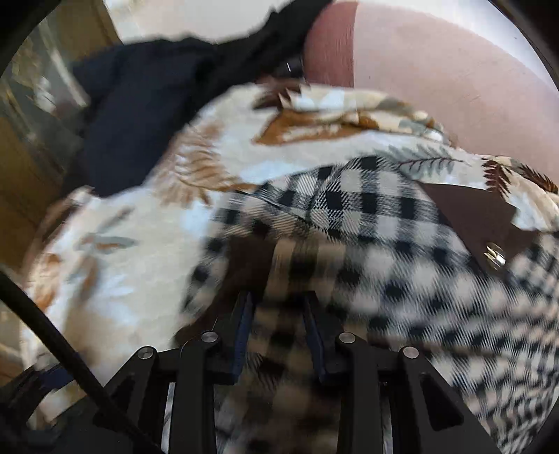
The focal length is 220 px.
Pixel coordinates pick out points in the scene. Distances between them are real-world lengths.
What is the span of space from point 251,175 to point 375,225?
0.141 meters

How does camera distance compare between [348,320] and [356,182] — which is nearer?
[348,320]

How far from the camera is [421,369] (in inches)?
2.07

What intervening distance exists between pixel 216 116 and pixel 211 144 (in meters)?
0.066

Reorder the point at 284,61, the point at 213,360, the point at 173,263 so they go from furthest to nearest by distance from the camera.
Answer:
the point at 284,61, the point at 173,263, the point at 213,360

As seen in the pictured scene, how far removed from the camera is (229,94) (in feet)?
0.871

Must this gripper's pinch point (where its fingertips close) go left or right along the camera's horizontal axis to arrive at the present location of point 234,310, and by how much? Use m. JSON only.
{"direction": "left", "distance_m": 0.021}

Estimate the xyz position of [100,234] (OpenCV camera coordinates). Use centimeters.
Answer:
(-22.9, -0.6, 21.0)

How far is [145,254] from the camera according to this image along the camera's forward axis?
0.605ft

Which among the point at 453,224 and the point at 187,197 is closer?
the point at 453,224

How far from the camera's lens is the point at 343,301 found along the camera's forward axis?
0.380 feet

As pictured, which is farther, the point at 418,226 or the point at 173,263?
the point at 173,263

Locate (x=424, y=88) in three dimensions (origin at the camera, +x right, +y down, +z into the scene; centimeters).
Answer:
(21.5, -22.0, 19.4)

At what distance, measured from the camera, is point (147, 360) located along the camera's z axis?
59 mm

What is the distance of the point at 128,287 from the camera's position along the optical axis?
16.8cm

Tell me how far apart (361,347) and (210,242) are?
0.430 feet

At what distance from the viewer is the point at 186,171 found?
229 mm

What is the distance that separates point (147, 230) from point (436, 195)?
258mm

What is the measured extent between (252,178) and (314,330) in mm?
171

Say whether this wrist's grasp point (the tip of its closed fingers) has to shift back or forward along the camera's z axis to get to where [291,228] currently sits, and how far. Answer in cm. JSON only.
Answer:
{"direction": "forward", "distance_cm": 2.4}

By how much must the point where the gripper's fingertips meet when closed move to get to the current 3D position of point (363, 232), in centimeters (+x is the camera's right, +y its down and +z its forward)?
(5.5, -4.1, 0.1)

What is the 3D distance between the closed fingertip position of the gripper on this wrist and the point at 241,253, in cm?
4.0

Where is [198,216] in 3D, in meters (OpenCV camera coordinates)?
(-0.075, -0.023, 0.198)

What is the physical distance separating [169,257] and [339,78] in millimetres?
341

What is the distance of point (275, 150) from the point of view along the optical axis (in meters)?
0.238

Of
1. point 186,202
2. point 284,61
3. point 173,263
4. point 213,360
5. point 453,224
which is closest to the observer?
point 213,360

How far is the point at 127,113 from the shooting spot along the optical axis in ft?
0.697
